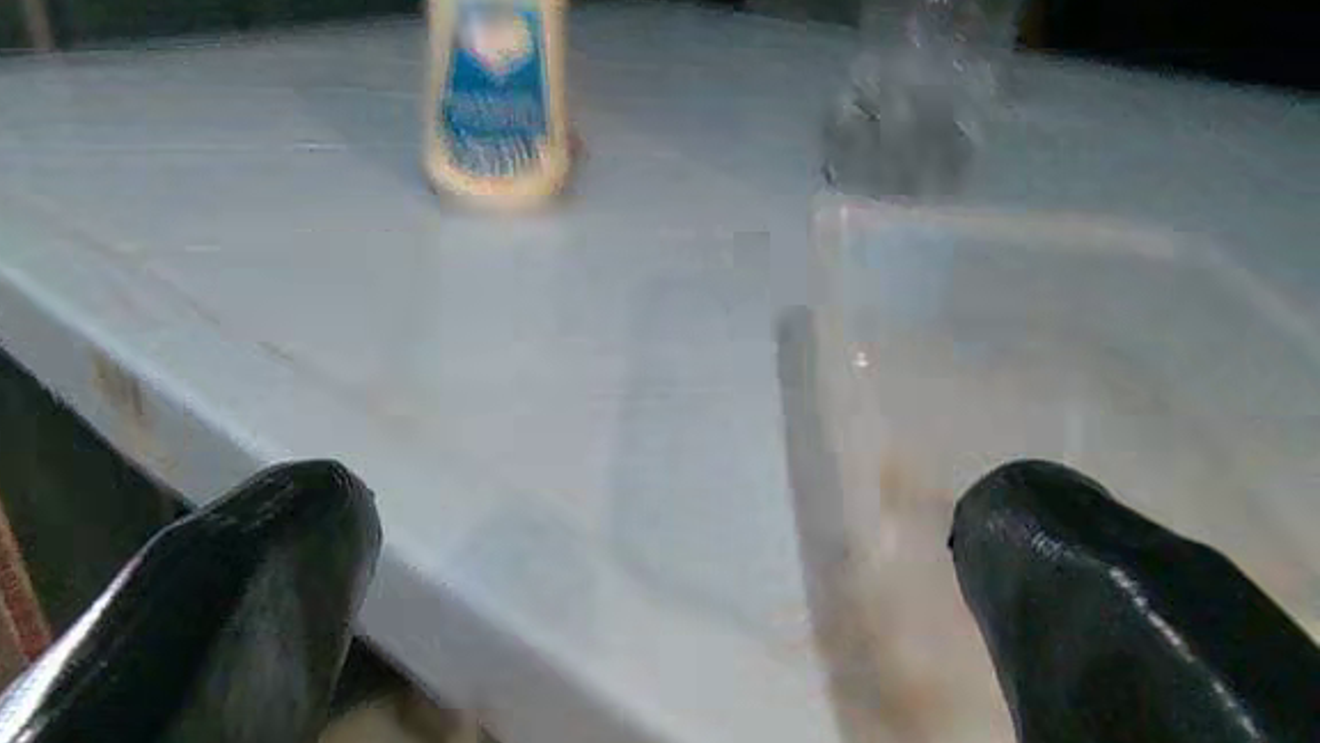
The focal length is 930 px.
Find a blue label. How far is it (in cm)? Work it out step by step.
Pixel: (491, 106)
Edge pixels: (445, 85), (546, 85)
Span in pixels = 546 - 445 = 101 px
True span ≈ 3.8 cm
Depth = focal length · true span / span in pixels = 930 · 3.8 / 101 = 35.0 cm
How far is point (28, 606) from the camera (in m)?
0.70
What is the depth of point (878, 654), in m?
0.18
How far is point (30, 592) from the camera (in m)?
0.69
